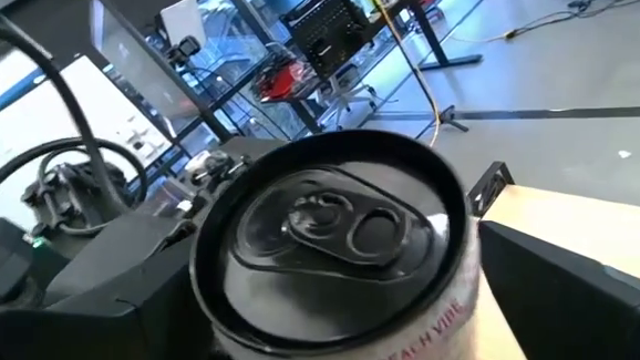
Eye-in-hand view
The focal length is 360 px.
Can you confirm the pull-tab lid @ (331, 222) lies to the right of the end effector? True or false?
false
